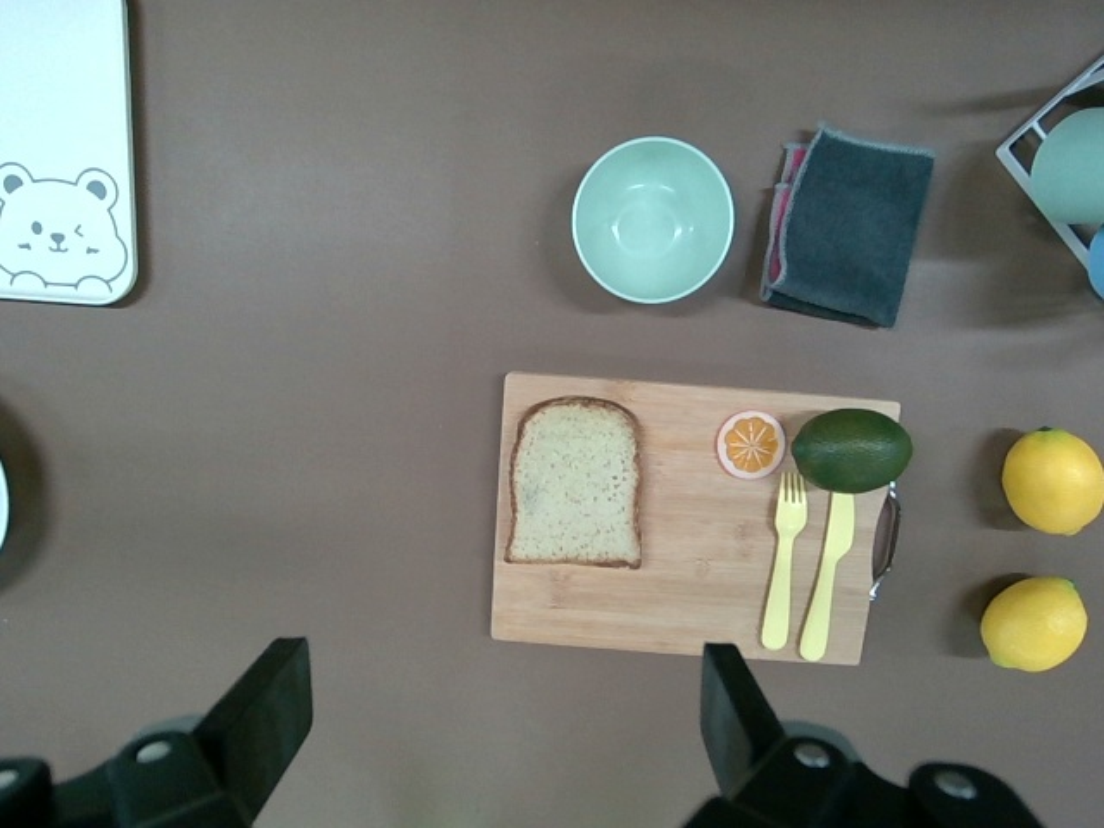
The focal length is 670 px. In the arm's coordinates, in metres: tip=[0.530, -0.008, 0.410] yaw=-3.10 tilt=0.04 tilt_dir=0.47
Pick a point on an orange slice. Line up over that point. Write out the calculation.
Orange slice: at (749, 439)
Spot straight below the gripper: (556, 424)
Gap right in the picture ≈ 0.160 m
Gap up in the picture ≈ -0.013 m
Picture right, in the arm's axes = (cos(yaw), sin(yaw)) = (cos(-3.10), sin(-3.10)) = (-0.999, -0.042)
Picture up, in the arm's axes = (-sin(yaw), cos(yaw)) = (0.042, -0.999)
Move = gap right × picture right + gap up × picture up = 0.160 × (-0.999, -0.042) + (-0.013) × (0.042, -0.999) = (-0.160, 0.006) m
Goal = tip + move = (0.530, -0.008) + (-0.160, 0.006) = (0.370, -0.002) m
Length of the move = √((-0.160)² + 0.006²) = 0.160 m
Lined up before the move (within 0.02 m)? 0.160 ≥ 0.02, so no
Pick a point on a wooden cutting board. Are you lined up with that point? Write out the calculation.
Wooden cutting board: at (696, 590)
Spot straight below the gripper: (556, 424)
Gap right in the picture ≈ 0.119 m
Gap up in the picture ≈ -0.148 m
Picture right, in the arm's axes = (cos(yaw), sin(yaw)) = (cos(-3.10), sin(-3.10)) = (-0.999, -0.042)
Picture up, in the arm's axes = (-sin(yaw), cos(yaw)) = (0.042, -0.999)
Move = gap right × picture right + gap up × picture up = 0.119 × (-0.999, -0.042) + (-0.148) × (0.042, -0.999) = (-0.125, 0.143) m
Goal = tip + move = (0.530, -0.008) + (-0.125, 0.143) = (0.405, 0.135) m
Length of the move = √((-0.125)² + 0.143²) = 0.190 m
Lined up (within 0.02 m)? 0.190 ≥ 0.02, so no
